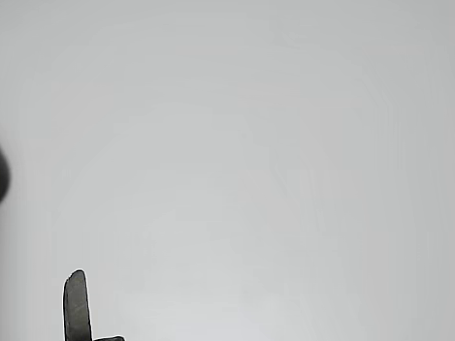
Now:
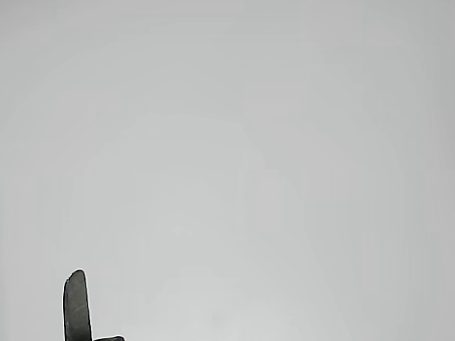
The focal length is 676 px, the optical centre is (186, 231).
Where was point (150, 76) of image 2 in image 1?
[192, 40]
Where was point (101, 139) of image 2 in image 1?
[138, 102]
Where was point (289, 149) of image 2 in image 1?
[331, 123]
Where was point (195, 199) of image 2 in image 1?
[234, 167]
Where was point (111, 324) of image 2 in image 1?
[141, 291]
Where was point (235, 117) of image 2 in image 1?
[277, 87]
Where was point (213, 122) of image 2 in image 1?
[255, 91]
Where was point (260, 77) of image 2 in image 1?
[303, 48]
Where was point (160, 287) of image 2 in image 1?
[195, 256]
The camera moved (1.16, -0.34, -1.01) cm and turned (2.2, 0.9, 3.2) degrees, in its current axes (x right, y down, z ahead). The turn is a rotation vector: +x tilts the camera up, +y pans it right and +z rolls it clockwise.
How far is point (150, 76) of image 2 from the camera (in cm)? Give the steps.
Same point in image 1: (192, 40)
Lens distortion: too large to triangulate
Estimated depth ≈ 35.1 cm
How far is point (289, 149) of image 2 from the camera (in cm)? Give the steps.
Same point in image 1: (331, 123)
Lens distortion: too large to triangulate
Estimated depth ≈ 32.3 cm
